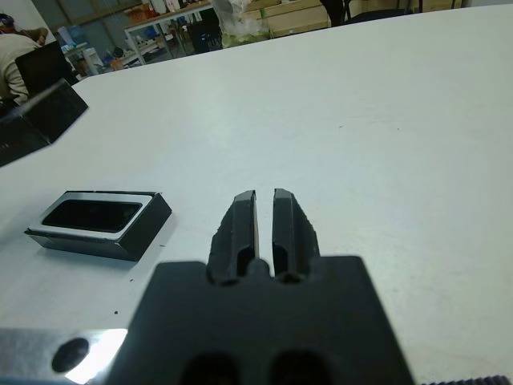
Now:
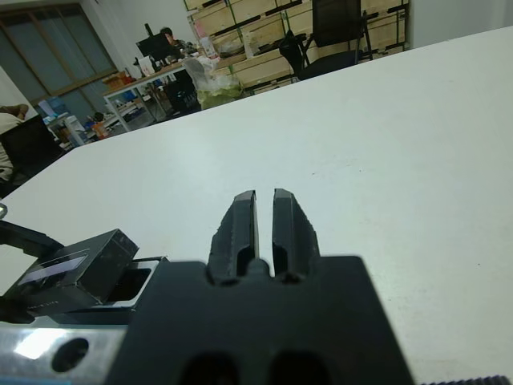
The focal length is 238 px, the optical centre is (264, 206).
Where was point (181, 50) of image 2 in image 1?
out of view
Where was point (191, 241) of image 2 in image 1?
[191, 182]
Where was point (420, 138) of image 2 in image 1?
[471, 101]
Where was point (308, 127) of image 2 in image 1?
[339, 77]
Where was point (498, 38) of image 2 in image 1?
out of view
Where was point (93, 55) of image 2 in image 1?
out of view
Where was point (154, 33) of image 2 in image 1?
out of view
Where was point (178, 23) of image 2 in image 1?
out of view
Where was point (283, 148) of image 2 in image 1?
[307, 96]
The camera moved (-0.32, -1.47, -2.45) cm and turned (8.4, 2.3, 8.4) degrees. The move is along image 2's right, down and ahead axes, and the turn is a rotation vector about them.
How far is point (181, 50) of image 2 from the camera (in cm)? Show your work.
Same point in image 1: out of view, so can't triangulate
Depth: about 338.2 cm
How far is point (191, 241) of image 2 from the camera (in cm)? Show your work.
Same point in image 1: (191, 182)
Lens distortion: small
With the camera's turn undone = (191, 182) rotated by (-8.4, -2.3, -8.4) degrees = (180, 229)
Parallax in y = 229 - 241 = -12 px
Pixels from centre = 229 - 206 = 23 px
Depth = (focal length * move down - pixels from centre * move ahead) / parallax = (238 * (-1.47) - 23 * (-2.45)) / (-12) = (-349.86 - (-56.35)) / (-12) = -293.51 / (-12) = 24.5 cm
